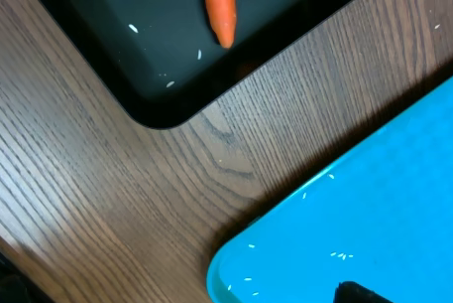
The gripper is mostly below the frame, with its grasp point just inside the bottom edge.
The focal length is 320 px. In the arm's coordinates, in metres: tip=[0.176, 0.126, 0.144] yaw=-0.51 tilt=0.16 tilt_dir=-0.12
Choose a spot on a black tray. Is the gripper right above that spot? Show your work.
Black tray: at (144, 60)
Spot straight below the gripper: (149, 144)
Offset right in the picture ≈ -0.002 m
Offset up in the picture ≈ 0.059 m
Picture right, in the arm's axes = (cos(yaw), sin(yaw)) = (cos(-0.51), sin(-0.51)) = (0.873, -0.488)
Picture up, in the arm's axes = (-sin(yaw), cos(yaw)) = (0.488, 0.873)
Move = offset right · picture right + offset up · picture up = -0.002 · (0.873, -0.488) + 0.059 · (0.488, 0.873) = (0.027, 0.052) m
Target = tip + move = (0.176, 0.126) + (0.027, 0.052) = (0.203, 0.178) m
Length of the move = √(0.027² + 0.052²) = 0.059 m
Lined up (within 0.02 m)? 0.059 ≥ 0.02, so no
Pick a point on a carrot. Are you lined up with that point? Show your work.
Carrot: at (218, 20)
Spot straight below the gripper: (149, 144)
Offset right in the picture ≈ 0.044 m
Offset up in the picture ≈ 0.082 m
Picture right, in the arm's axes = (cos(yaw), sin(yaw)) = (cos(-0.51), sin(-0.51)) = (0.873, -0.488)
Picture up, in the arm's axes = (-sin(yaw), cos(yaw)) = (0.488, 0.873)
Move = offset right · picture right + offset up · picture up = 0.044 · (0.873, -0.488) + 0.082 · (0.488, 0.873) = (0.078, 0.050) m
Target = tip + move = (0.176, 0.126) + (0.078, 0.050) = (0.254, 0.176) m
Length of the move = √(0.078² + 0.050²) = 0.093 m
Lined up (within 0.02 m)? 0.093 ≥ 0.02, so no
